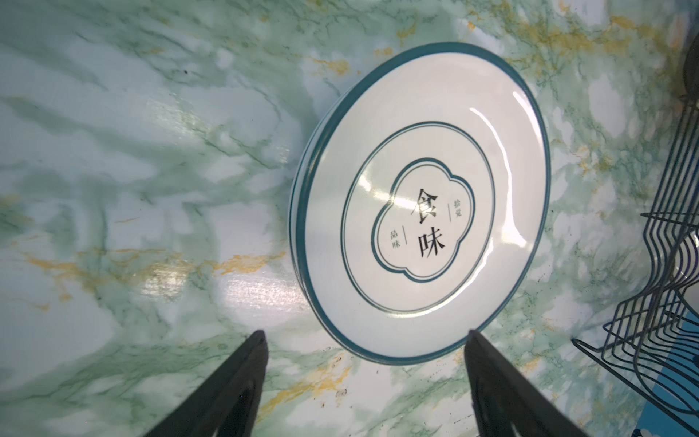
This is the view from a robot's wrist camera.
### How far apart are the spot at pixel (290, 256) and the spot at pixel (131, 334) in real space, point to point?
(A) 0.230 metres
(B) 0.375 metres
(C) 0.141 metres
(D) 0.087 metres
D

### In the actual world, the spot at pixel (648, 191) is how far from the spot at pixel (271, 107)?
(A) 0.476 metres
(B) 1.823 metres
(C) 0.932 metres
A

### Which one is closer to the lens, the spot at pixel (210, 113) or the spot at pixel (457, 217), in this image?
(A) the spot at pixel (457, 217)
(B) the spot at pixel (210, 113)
B

